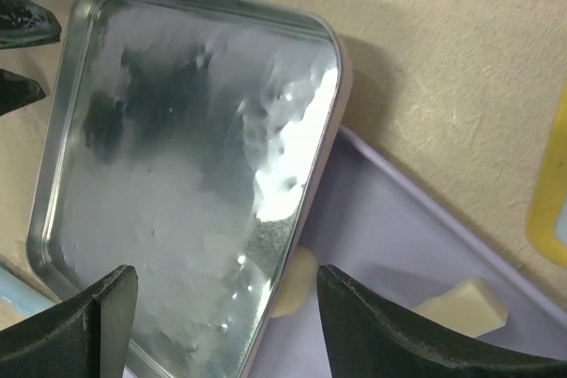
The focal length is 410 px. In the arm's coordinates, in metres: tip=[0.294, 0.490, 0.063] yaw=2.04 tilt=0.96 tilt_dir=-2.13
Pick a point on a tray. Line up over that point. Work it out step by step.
Tray: at (379, 232)
Spot straight below the gripper: (270, 260)
Gap right in the picture ≈ 0.041 m
Gap up in the picture ≈ 0.015 m
Picture right, in the arm's axes = (cos(yaw), sin(yaw)) = (cos(2.04), sin(2.04)) = (-0.452, 0.892)
Picture up, in the arm's axes = (-sin(yaw), cos(yaw)) = (-0.892, -0.452)
Move = gap right × picture right + gap up × picture up = 0.041 × (-0.452, 0.892) + 0.015 × (-0.892, -0.452) = (-0.032, 0.030) m
Target = tip + move = (0.294, 0.490) + (-0.032, 0.030) = (0.262, 0.520) m
Length of the move = √((-0.032)² + 0.030²) = 0.044 m
Lined up before the move (within 0.02 m)? 0.044 ≥ 0.02, so no
